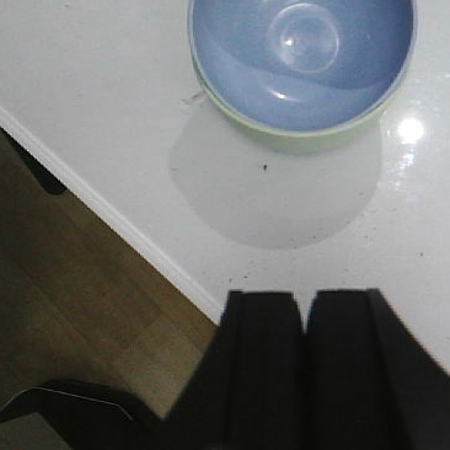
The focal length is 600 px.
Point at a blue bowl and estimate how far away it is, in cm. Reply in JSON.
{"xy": [301, 11], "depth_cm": 40.7}
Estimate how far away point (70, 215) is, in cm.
115.7
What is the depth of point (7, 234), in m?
1.142
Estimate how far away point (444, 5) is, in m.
0.454
